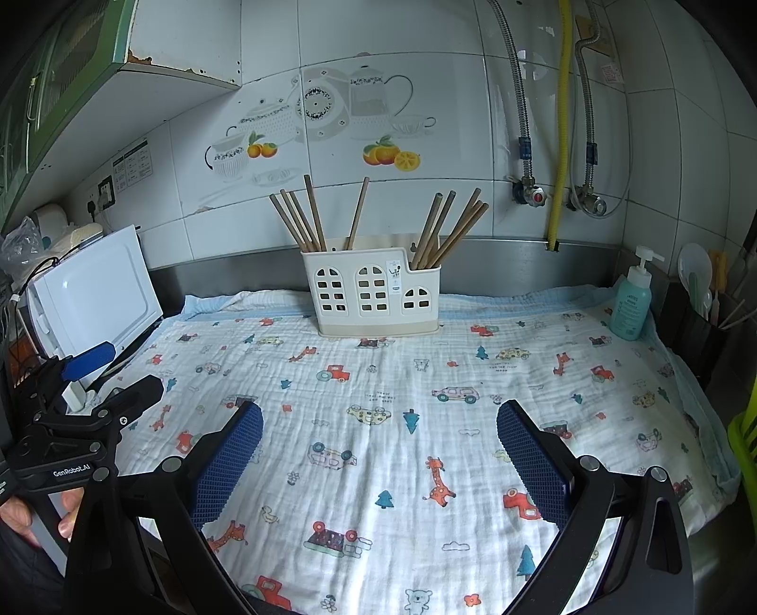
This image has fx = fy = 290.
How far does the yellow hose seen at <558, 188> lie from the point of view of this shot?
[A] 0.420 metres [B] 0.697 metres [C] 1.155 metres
[A]

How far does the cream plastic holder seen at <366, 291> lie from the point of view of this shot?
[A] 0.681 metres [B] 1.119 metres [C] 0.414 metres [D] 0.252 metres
[C]

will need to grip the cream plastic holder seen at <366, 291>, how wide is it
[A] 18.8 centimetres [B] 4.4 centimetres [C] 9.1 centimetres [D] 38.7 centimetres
[A]

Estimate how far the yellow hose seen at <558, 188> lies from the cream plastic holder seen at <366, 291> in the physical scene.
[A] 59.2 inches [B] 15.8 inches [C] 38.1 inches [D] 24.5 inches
[B]

